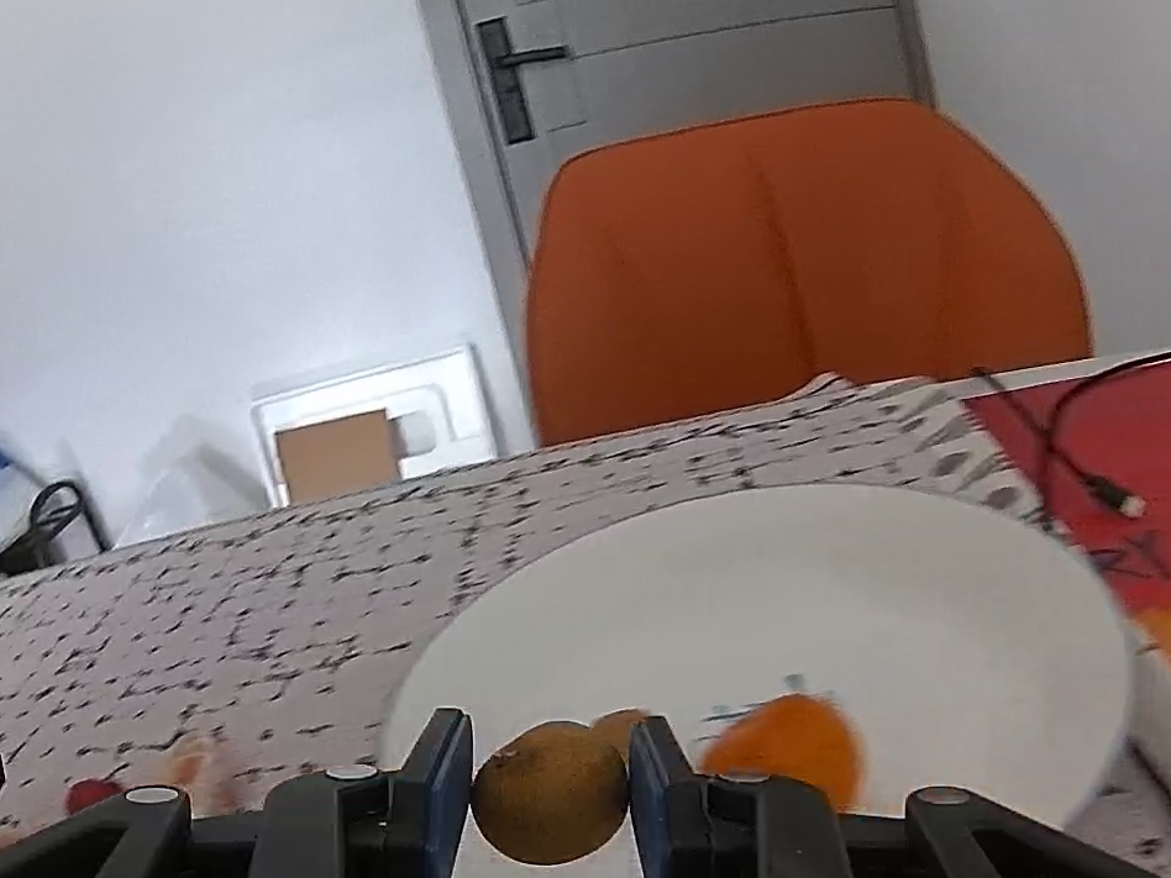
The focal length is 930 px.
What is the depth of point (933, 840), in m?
0.079
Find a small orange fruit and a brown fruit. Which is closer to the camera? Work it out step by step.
Small orange fruit: at (793, 736), depth: about 21.1 cm
Brown fruit: at (546, 798), depth: about 11.8 cm
Depths: 11.8 < 21.1
Closer: brown fruit
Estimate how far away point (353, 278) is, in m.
1.716
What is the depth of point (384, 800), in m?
0.099
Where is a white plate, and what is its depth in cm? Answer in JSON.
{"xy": [959, 636], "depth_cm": 26.4}
